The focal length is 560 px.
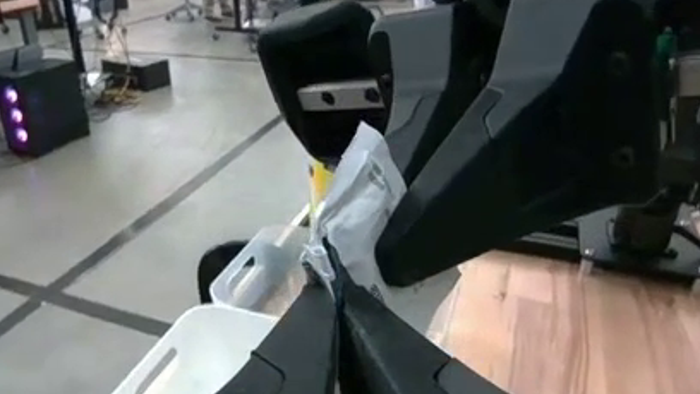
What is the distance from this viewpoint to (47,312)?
1837 mm

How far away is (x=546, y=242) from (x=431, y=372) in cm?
62.6

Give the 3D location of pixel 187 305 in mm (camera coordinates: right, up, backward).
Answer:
(-573, -384, -1896)

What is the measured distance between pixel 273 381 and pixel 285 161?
301.4 cm

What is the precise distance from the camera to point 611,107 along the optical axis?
0.451 ft

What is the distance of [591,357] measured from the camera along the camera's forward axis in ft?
1.677

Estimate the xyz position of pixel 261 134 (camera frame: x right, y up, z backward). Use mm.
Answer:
(-548, 381, -3393)

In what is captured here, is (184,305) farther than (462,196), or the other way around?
(184,305)

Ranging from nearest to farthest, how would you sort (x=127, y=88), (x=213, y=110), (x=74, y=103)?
(x=74, y=103), (x=213, y=110), (x=127, y=88)

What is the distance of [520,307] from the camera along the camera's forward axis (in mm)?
573

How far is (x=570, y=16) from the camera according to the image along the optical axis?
131 mm

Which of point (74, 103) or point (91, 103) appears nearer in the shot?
point (74, 103)

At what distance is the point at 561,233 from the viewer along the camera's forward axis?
26.89 inches

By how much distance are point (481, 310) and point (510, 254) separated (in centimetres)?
11.9

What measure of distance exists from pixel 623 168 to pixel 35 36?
13.193 feet

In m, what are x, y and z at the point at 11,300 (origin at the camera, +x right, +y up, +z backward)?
(-1.241, -0.379, -1.892)

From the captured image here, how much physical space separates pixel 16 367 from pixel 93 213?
40.42 inches

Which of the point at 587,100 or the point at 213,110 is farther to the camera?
the point at 213,110

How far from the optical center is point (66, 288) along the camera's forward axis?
1.965 m

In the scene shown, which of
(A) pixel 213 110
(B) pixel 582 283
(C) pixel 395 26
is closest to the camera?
(C) pixel 395 26

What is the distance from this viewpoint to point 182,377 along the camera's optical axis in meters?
0.417

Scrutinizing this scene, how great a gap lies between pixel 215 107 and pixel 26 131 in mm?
1281

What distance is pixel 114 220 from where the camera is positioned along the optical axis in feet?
8.028
